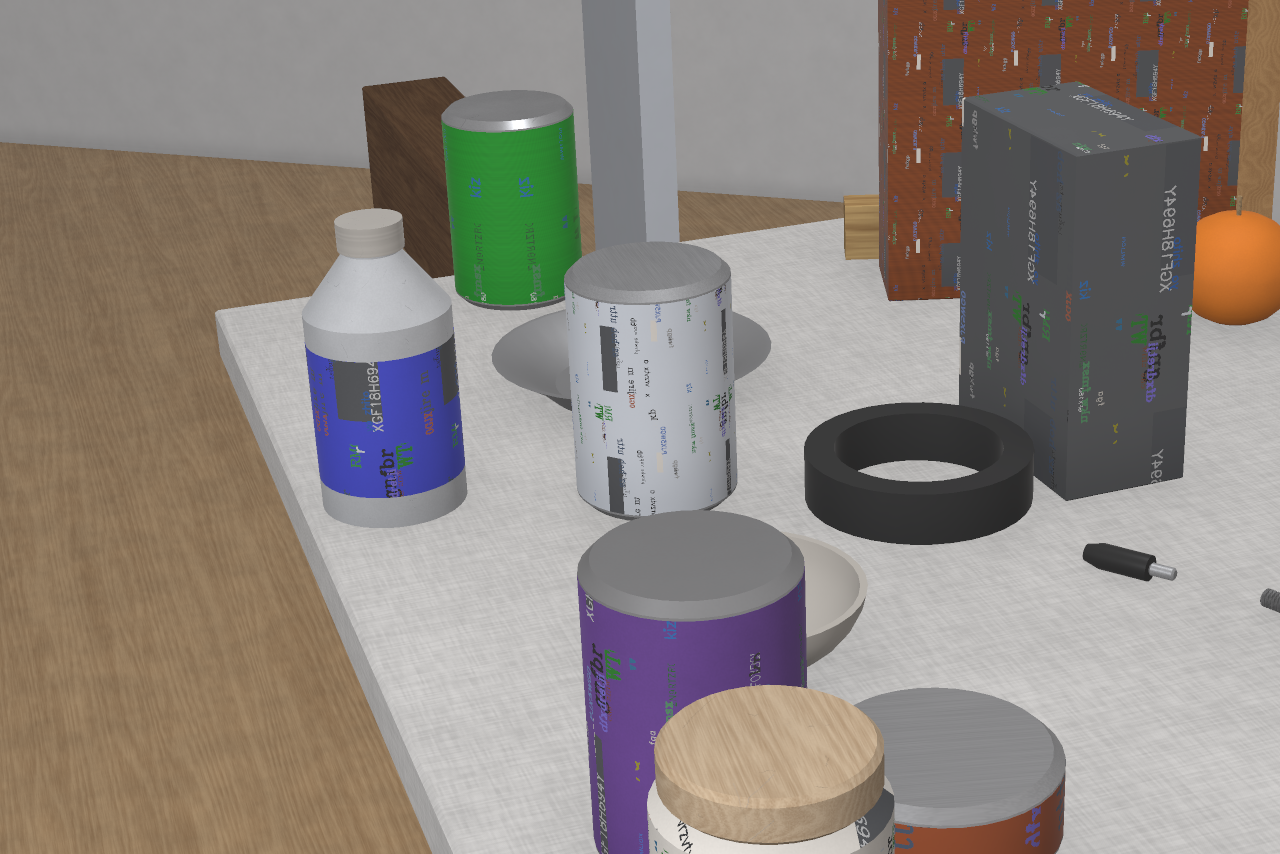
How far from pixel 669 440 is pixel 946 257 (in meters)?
0.316

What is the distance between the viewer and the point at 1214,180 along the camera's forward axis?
1.221m

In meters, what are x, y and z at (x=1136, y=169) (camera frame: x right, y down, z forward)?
(0.211, -0.109, 0.952)

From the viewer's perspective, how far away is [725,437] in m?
1.002

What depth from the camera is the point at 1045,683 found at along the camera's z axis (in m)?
0.857

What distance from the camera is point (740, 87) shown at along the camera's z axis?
444.5 centimetres

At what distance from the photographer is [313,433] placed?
3.657 feet

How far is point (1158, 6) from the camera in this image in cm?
118.3

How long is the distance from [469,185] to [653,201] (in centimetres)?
245.9

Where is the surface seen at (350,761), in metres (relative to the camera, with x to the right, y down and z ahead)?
(-0.336, 0.388, 2.599)

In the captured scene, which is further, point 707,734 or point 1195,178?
point 1195,178

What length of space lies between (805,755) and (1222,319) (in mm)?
626

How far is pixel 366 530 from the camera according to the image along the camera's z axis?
1.009m

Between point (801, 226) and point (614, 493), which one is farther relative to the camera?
point (801, 226)

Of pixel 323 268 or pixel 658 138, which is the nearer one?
pixel 658 138

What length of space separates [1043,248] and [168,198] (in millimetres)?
3915

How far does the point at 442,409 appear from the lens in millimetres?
1003
